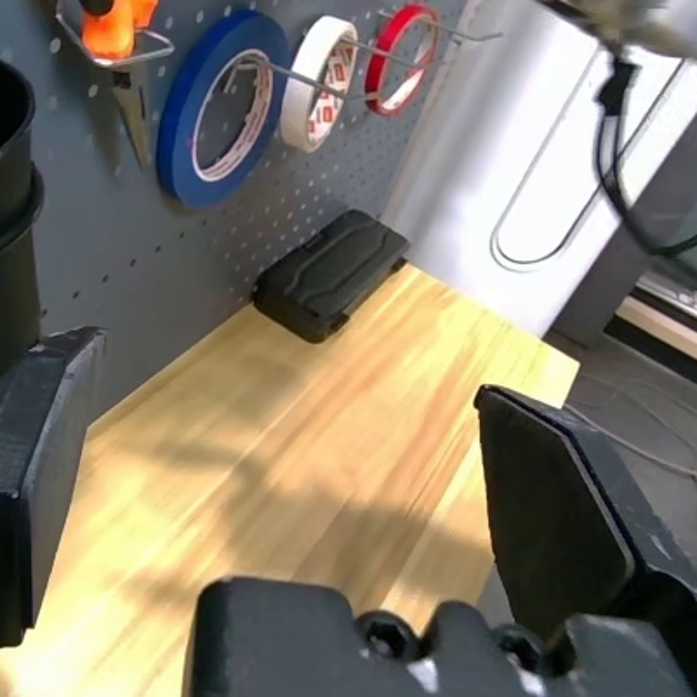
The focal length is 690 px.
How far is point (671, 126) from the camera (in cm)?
91.3
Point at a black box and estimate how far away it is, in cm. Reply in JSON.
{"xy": [338, 270], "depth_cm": 67.5}
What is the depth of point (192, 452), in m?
0.519
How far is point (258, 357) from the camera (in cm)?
61.1
